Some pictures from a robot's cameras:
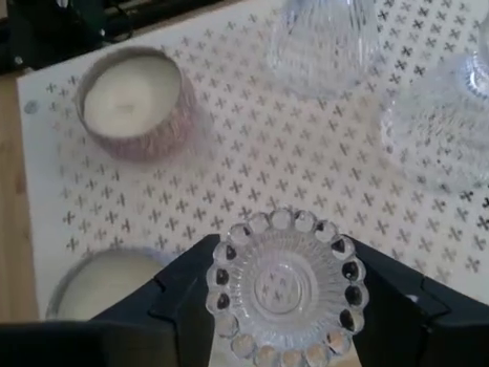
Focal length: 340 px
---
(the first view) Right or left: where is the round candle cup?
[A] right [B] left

B

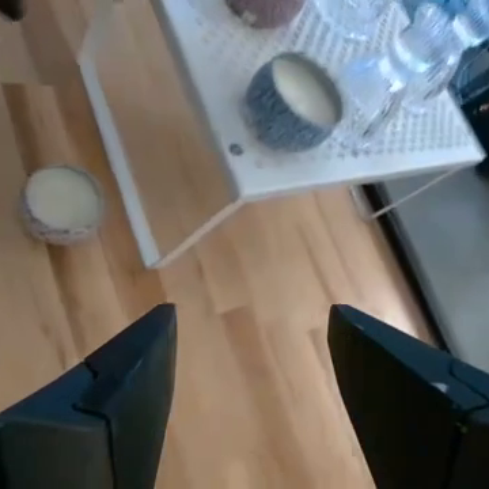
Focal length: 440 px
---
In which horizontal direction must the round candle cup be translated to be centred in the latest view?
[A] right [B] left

A

